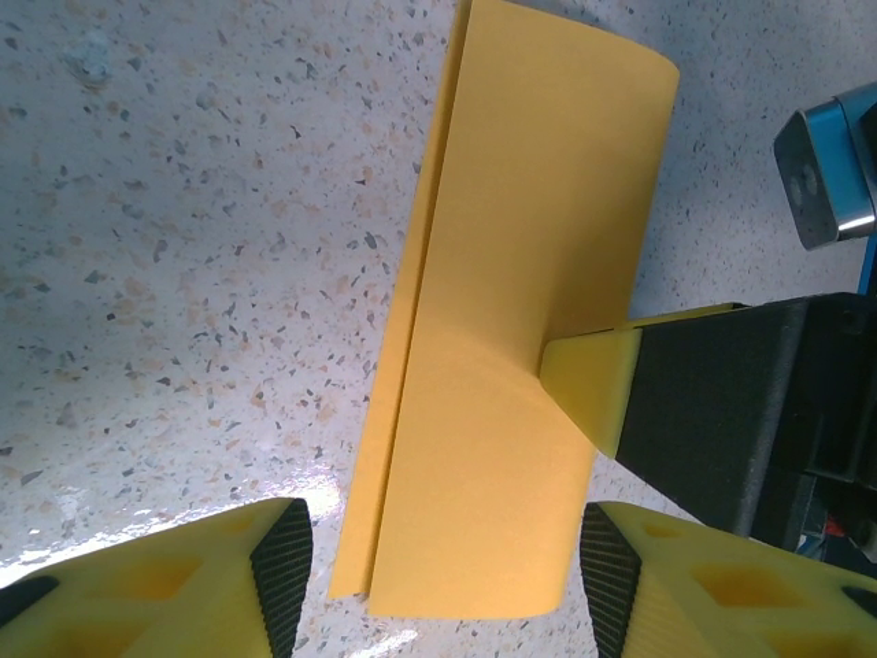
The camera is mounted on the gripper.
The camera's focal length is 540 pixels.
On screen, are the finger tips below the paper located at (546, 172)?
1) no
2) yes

2) yes

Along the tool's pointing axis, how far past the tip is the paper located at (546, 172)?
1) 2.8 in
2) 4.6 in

2) 4.6 in

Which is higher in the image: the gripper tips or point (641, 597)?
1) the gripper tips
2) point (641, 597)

1) the gripper tips

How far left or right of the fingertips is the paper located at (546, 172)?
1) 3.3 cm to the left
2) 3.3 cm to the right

2) 3.3 cm to the right

